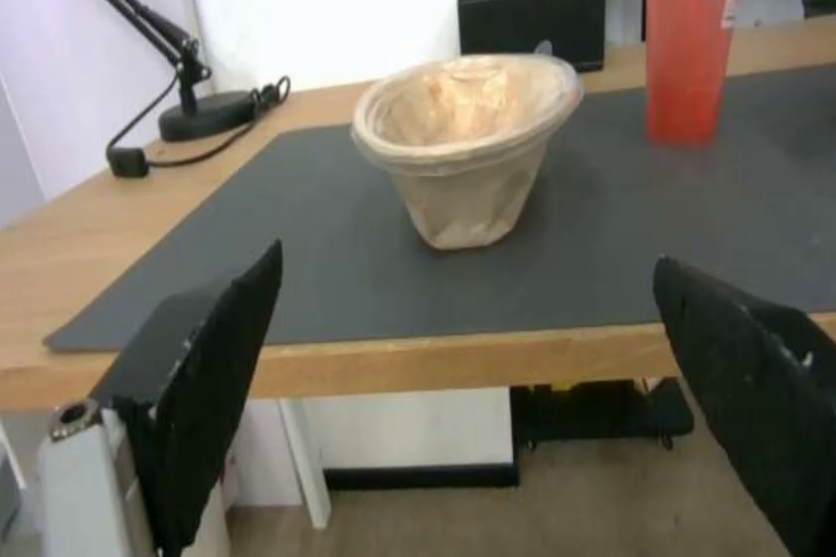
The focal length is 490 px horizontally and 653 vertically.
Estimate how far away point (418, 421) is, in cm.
118.0
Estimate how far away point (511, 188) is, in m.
0.295
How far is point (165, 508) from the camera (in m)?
0.078
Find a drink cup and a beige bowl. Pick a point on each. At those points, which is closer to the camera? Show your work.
Drink cup: at (693, 24), depth ≈ 37.0 cm
Beige bowl: at (464, 148), depth ≈ 25.2 cm
Compare the depths: 25.2 < 37.0
Answer: beige bowl
